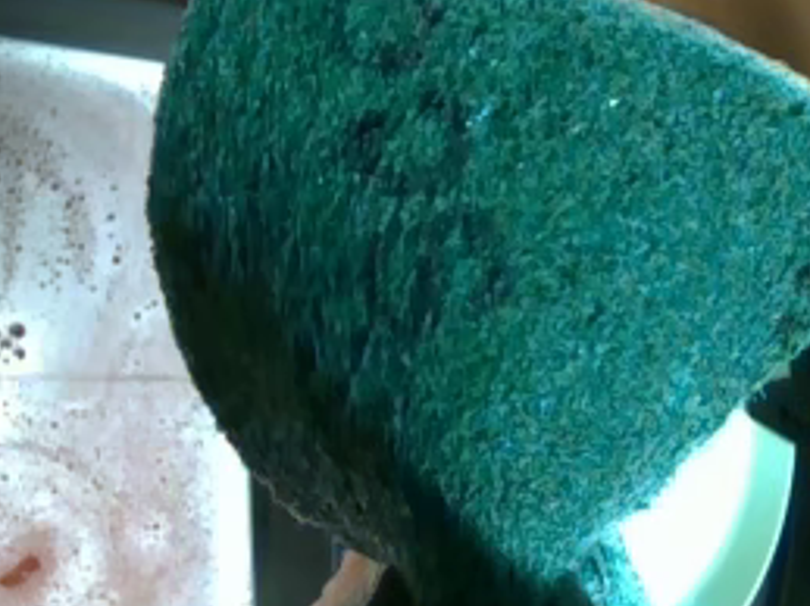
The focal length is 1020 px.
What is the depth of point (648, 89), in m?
0.08
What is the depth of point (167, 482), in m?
0.26
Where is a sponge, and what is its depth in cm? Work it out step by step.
Position in the image: (501, 260)
Edge pixels: (158, 104), (735, 410)
Size in the image = sqrt((735 - 158)**2 + (410 - 104)**2) = 653 px
Actual size ~ 5.5 cm
Distance = focal length * actual size / size in the image = 1020 * 5.5 / 653 = 8.6 cm
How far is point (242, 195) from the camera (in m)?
0.08
